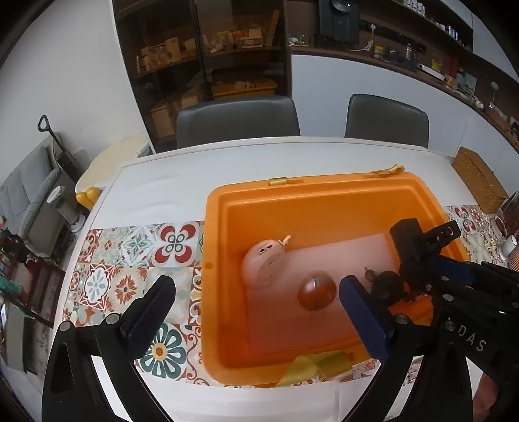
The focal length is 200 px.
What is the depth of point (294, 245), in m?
0.297
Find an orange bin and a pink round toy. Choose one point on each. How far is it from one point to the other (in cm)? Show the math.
Orange bin: pixel (324, 194), depth ~ 22.1 cm
Pink round toy: pixel (264, 265), depth ~ 23.7 cm
Difference across the image ~ 10.9 cm
Depth difference = 23.7 - 22.1 = 1.6 cm
Distance = sqrt(difference across the image**2 + depth difference**2) = sqrt(10.9**2 + 1.6**2) = 11.0 cm
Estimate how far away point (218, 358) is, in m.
0.114
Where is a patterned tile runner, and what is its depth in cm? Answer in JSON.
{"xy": [130, 259], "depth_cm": 33.3}
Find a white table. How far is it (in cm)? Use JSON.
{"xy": [181, 181], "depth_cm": 46.4}
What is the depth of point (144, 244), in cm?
35.4
